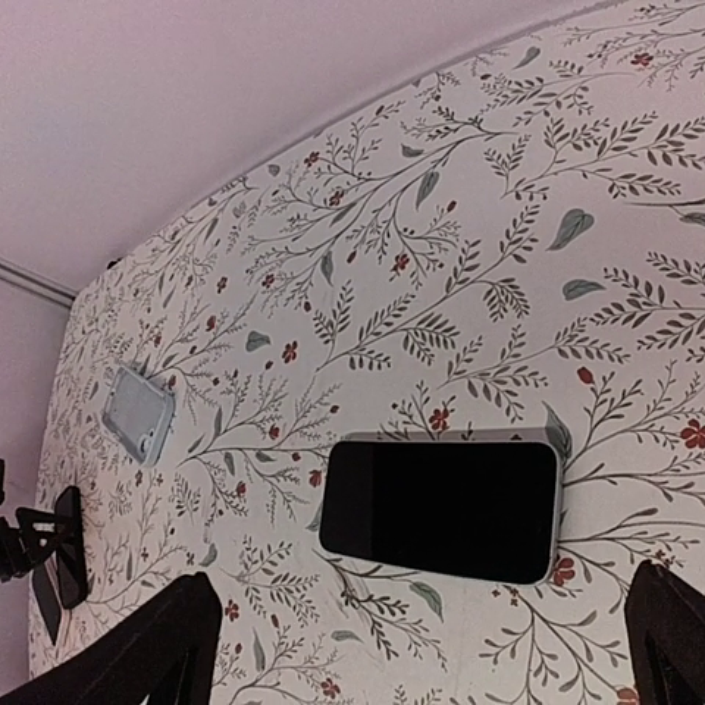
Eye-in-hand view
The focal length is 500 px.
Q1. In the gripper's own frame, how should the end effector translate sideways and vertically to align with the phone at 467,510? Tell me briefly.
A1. It's 2.6 cm to the right and 8.7 cm down.

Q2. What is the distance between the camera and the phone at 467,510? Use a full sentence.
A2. The distance between the lens and the phone at 467,510 is 24.1 cm.

